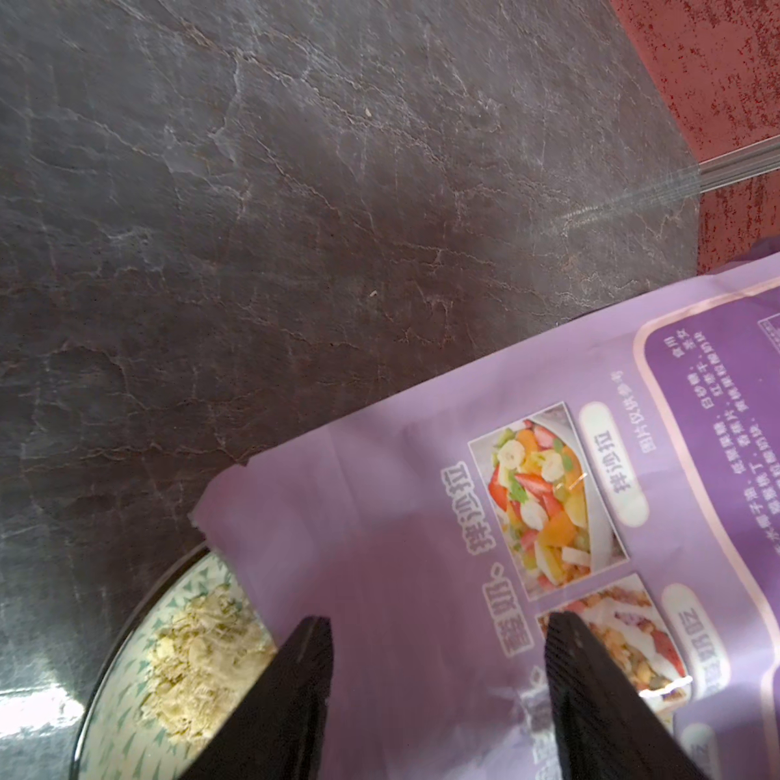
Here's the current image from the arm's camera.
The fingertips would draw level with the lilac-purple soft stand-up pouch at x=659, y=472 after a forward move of 26 millimetres.
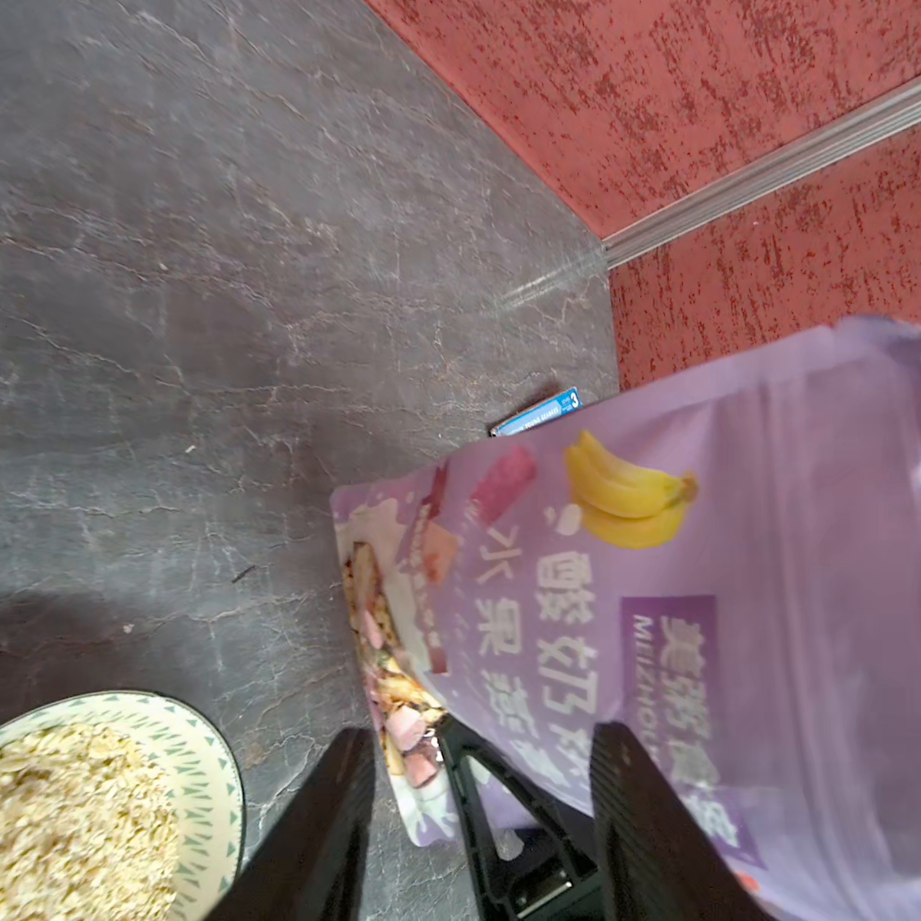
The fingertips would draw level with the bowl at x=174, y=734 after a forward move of 79 millimetres.
